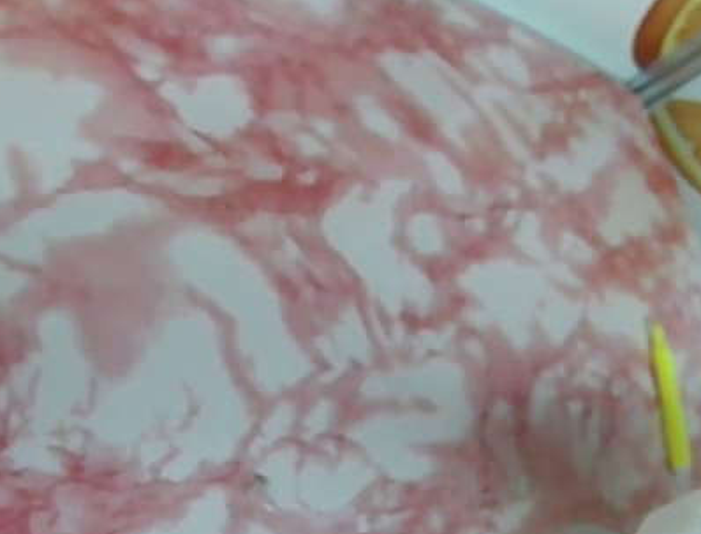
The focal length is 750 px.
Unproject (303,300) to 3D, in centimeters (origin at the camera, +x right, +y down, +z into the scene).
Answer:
(-2.1, 1.5, 33.0)

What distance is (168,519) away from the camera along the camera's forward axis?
0.247 metres

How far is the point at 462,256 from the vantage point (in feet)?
1.385

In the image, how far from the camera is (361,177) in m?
0.393

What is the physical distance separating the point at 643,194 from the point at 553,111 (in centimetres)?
14.2

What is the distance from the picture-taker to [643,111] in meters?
0.786

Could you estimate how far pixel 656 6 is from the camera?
27.54 inches

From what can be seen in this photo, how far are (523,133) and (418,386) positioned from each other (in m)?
0.263

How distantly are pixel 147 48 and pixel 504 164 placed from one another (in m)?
0.261

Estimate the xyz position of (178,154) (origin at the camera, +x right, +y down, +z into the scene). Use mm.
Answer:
(-73, -50, 319)

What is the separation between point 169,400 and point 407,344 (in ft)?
0.444

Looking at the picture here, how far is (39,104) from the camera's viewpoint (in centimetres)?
28.3

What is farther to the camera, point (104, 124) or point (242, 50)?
point (242, 50)

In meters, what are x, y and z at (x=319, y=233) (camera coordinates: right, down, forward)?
(-0.014, -0.016, 0.354)

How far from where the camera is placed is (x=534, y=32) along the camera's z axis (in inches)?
25.78

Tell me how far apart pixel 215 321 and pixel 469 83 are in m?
0.306

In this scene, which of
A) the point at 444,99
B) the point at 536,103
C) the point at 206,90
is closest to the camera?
the point at 206,90

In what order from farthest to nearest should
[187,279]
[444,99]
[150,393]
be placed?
[444,99] → [187,279] → [150,393]

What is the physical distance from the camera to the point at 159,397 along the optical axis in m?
0.265

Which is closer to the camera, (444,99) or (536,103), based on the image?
(444,99)

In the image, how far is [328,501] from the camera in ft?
0.969

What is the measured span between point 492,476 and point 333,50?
252 millimetres
